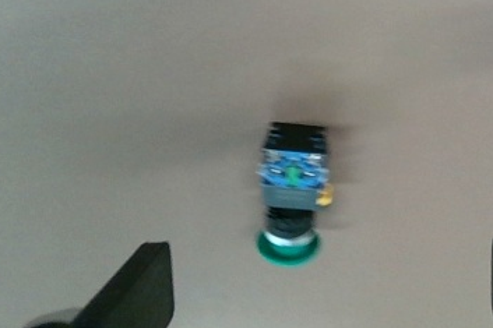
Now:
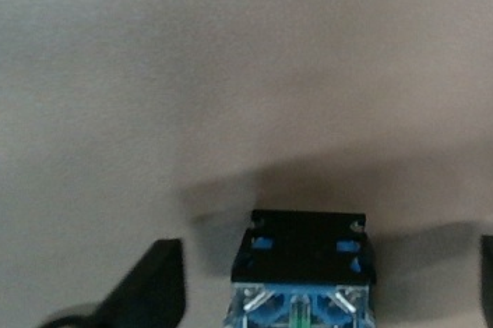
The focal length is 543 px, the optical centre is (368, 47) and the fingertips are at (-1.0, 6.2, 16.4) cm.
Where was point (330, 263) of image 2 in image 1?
[307, 145]
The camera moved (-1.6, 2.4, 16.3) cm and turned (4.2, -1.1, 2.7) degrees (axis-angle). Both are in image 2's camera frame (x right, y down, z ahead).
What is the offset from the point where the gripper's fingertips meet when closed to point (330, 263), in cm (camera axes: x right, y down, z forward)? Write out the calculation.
Match in image 1: (307, 145)
Lens distortion: small
With the camera's turn undone = (307, 145) rotated by (-4.2, 1.1, -2.7) degrees = (322, 189)
Disparity in y = 189 - 263 = -74 px
Pixels from centre = 189 - 47 = 142 px
Depth = (focal length * move down - pixels from centre * move ahead) / disparity = (543 * 2.4 - 142 * 16.3) / (-74) = (1303.2 - 2314.6) / (-74) = -1011.4 / (-74) = 13.7 cm
Right of the camera = (x - centre x) * depth / focal length = (330 - 368) * 13.7 / 543 = -1.0 cm
Down from the camera = (y - centre y) * depth / focal length = (263 - 47) * 13.7 / 543 = 5.4 cm
Offset = (right, down, depth) - fingertips = (-1.0, 5.4, 13.7) - (-1.0, 6.2, 16.4) = (0.0, -0.8, -2.7) cm
Would closing now pinch that exact spot? maybe
